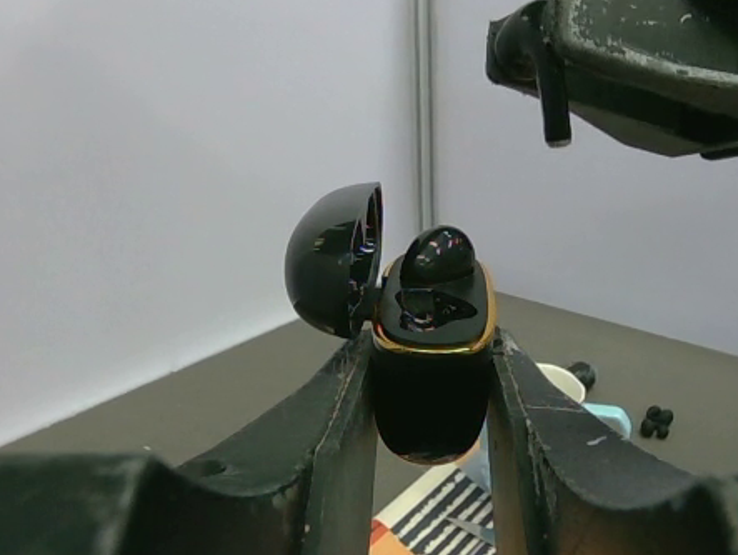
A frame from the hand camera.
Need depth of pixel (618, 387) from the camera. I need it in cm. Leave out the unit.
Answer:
70.9
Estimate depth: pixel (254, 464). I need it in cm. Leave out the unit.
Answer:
8.0
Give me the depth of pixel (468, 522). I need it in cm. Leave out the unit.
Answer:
52.6
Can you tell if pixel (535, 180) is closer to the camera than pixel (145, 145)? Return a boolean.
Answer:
false
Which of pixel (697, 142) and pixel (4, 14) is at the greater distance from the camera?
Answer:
pixel (4, 14)
